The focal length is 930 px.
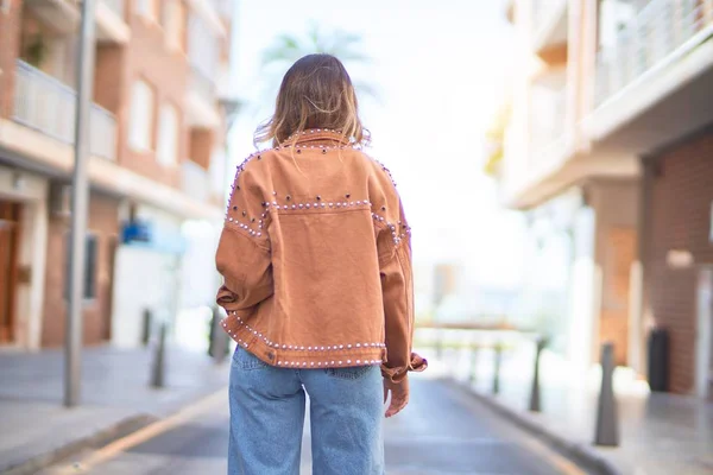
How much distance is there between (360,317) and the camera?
245 centimetres

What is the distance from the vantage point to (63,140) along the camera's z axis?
17.3m

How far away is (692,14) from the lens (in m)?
12.4

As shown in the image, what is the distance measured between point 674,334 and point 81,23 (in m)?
11.0

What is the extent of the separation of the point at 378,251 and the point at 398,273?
0.08m

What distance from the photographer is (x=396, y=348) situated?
2574 mm

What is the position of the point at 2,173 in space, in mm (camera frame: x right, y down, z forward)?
(-6234, -1121, 16391)

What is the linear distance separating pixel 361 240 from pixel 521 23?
24737 millimetres

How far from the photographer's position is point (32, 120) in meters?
16.4

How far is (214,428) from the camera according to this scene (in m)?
8.86

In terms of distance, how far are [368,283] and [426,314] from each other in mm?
33098

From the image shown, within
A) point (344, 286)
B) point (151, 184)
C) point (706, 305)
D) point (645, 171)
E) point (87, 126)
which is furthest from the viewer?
point (151, 184)

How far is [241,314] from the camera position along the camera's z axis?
8.25 ft

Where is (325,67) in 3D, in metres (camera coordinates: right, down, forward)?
(-0.09, -0.48, 2.63)

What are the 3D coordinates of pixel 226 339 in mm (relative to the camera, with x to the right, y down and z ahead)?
(-2312, 1805, 16516)

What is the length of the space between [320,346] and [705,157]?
1320cm

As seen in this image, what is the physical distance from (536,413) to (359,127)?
8.51 m

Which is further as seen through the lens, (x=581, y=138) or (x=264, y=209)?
(x=581, y=138)

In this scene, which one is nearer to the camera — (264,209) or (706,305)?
(264,209)

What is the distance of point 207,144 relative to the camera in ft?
106

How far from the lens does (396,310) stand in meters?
2.54

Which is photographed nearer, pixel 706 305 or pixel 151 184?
pixel 706 305

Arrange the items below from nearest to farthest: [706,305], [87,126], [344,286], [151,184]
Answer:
[344,286]
[87,126]
[706,305]
[151,184]
